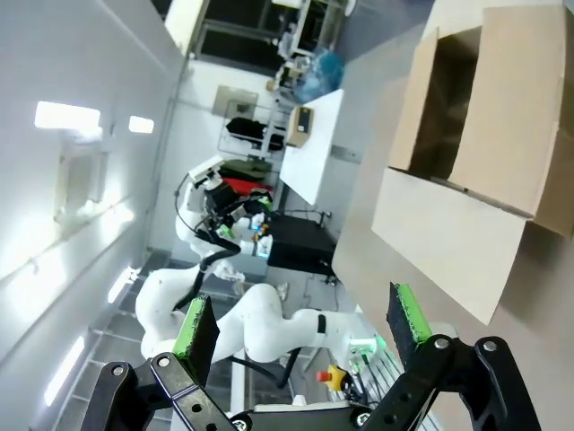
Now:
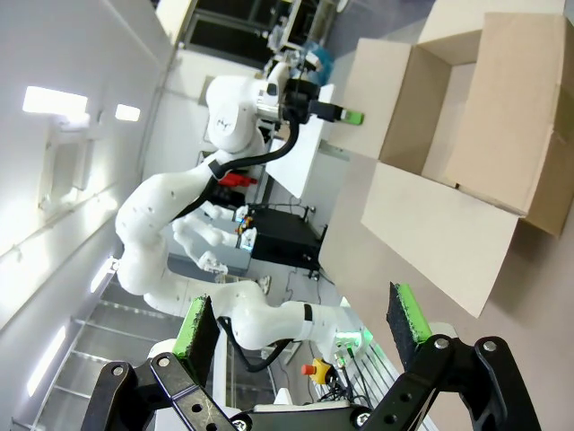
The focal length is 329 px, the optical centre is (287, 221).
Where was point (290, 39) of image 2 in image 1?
[300, 46]
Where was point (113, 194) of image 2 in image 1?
[129, 205]
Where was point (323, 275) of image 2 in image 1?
[339, 280]
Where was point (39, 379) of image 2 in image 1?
[58, 389]
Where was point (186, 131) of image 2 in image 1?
[200, 141]
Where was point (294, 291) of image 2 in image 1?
[312, 297]
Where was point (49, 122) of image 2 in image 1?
[62, 136]
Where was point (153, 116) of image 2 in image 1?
[167, 127]
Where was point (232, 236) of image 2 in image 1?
[248, 244]
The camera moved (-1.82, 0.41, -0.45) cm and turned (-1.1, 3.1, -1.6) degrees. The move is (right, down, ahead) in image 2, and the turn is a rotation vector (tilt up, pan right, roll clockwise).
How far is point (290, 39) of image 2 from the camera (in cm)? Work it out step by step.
Match in image 1: (300, 46)
Lens distortion: too large to triangulate
Depth ≈ 445.8 cm
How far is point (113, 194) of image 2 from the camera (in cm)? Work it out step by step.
Match in image 1: (129, 205)
Lens distortion: too large to triangulate
Depth ≈ 397.4 cm
